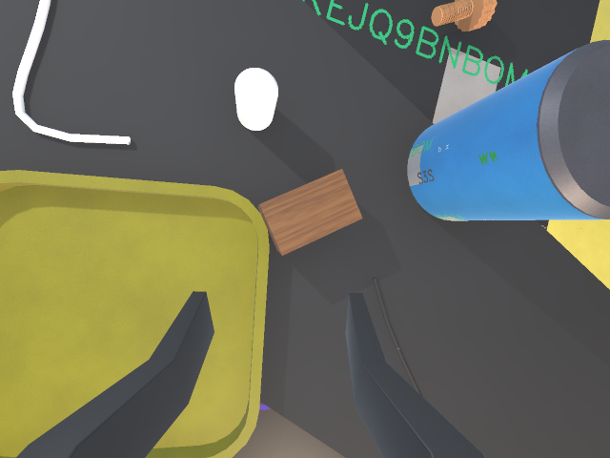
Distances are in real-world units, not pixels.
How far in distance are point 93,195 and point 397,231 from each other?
20.2cm

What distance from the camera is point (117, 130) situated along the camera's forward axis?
18.8 centimetres

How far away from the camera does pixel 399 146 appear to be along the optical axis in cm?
22.3

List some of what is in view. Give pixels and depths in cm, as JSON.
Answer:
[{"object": "bolt", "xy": [464, 12], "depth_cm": 21.2}, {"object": "can", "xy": [523, 148], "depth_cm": 12.7}, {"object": "tray", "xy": [123, 298], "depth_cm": 18.8}, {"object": "block", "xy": [310, 212], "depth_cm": 17.8}, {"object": "cylinder", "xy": [255, 98], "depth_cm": 16.6}]

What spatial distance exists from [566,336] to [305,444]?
23.1 cm

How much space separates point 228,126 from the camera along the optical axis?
0.200 m

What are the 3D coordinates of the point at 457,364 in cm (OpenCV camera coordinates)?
(11.9, 10.6, 23.5)

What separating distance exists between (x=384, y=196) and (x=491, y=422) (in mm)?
201

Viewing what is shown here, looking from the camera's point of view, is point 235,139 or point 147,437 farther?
point 235,139

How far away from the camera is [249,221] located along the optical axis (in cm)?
20.1

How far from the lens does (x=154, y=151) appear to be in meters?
0.192

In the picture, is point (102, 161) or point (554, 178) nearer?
point (554, 178)

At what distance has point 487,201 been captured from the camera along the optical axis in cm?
16.1

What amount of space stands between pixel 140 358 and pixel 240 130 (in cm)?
15.9

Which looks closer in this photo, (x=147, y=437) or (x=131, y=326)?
(x=147, y=437)

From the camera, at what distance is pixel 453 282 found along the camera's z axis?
0.765ft

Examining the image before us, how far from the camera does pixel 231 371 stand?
7.92 inches

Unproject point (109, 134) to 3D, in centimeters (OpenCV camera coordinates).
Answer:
(-12.1, -5.9, 18.7)
